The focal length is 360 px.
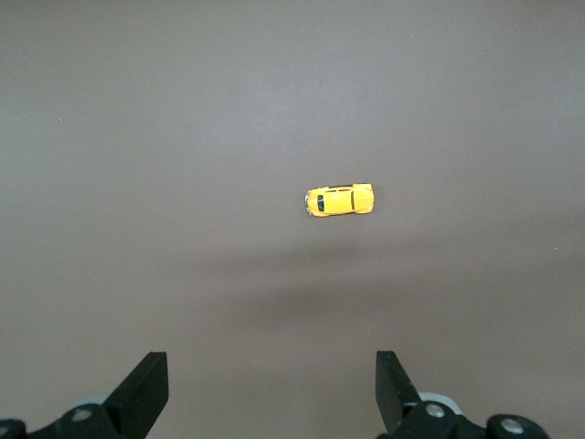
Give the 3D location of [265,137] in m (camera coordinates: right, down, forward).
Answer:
(-0.048, -0.138, 0.569)

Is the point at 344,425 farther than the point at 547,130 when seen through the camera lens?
Yes

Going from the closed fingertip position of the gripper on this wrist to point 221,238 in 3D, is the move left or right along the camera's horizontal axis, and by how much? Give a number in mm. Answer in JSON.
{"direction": "left", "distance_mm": 113}

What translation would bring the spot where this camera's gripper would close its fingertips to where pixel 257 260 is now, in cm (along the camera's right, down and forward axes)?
(-5.4, 0.0, 43.6)

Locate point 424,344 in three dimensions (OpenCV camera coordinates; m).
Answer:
(0.227, 0.213, 0.620)

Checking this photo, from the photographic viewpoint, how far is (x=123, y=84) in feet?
1.828

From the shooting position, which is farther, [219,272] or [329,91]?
[219,272]

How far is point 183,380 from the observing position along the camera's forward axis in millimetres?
635

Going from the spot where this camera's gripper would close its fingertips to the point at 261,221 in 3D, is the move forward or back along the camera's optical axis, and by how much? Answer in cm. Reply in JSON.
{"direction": "forward", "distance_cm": 42.6}

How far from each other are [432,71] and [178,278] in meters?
0.534

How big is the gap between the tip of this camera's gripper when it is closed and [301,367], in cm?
50.4

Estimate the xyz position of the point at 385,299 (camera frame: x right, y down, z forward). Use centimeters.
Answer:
(15.5, 13.1, 60.9)

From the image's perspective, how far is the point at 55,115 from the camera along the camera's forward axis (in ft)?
1.853

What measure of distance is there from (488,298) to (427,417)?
59.1 cm

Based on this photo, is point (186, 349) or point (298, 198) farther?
point (186, 349)

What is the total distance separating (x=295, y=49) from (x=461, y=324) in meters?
0.535

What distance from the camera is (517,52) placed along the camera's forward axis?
546mm

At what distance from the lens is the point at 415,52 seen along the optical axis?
1.795ft

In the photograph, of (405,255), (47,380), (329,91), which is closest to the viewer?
(329,91)

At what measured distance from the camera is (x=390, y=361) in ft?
0.446

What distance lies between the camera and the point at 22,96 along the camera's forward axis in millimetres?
560

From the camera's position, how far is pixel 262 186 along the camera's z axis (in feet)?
1.906

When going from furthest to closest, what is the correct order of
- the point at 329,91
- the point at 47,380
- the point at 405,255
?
the point at 47,380 → the point at 405,255 → the point at 329,91

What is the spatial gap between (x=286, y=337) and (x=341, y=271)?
0.502 feet

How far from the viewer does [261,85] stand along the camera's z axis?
556 millimetres

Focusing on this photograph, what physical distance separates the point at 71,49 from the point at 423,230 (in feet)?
2.074

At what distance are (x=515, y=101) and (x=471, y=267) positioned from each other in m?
0.276
